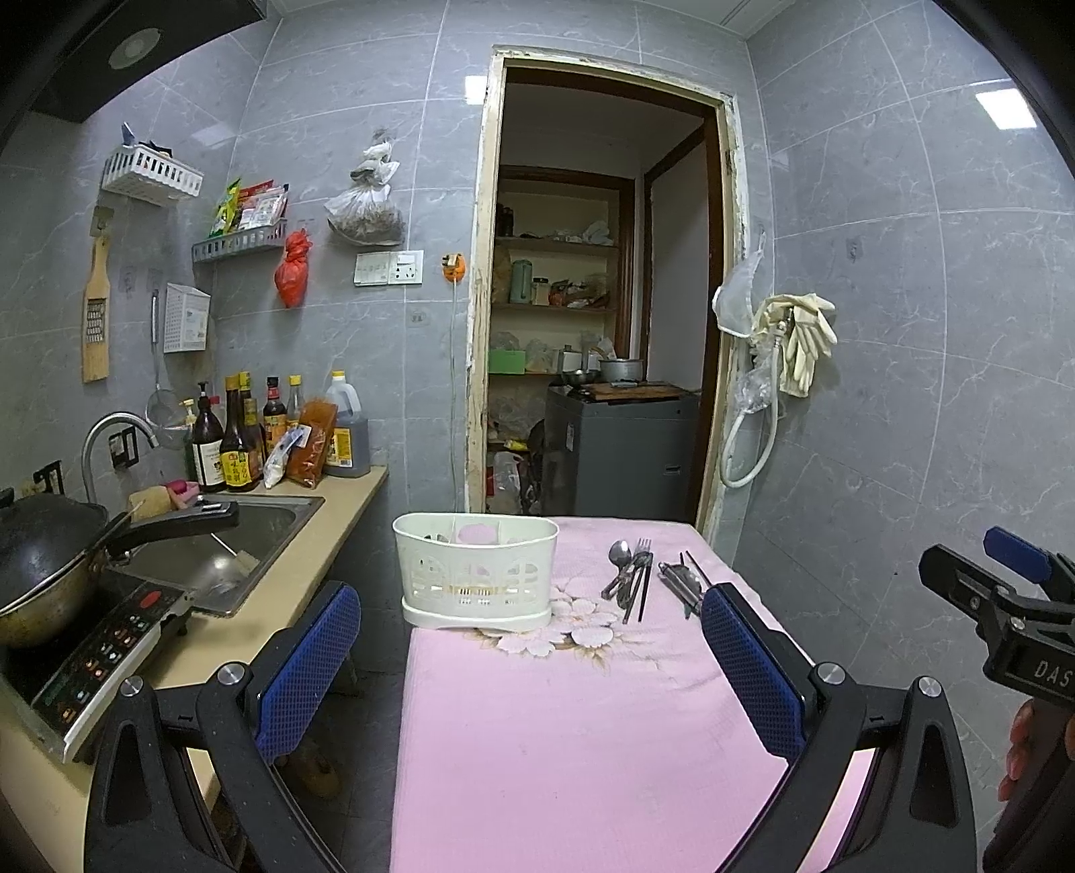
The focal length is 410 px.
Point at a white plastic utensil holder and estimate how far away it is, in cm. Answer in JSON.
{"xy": [478, 571], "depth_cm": 42.9}
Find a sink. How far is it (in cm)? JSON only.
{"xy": [222, 551], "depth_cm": 67.5}
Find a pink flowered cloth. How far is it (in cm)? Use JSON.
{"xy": [572, 726], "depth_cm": 33.1}
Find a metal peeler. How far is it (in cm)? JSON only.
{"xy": [679, 581], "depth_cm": 54.7}
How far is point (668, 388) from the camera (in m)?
1.50
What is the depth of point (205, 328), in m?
0.72
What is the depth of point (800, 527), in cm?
90.3
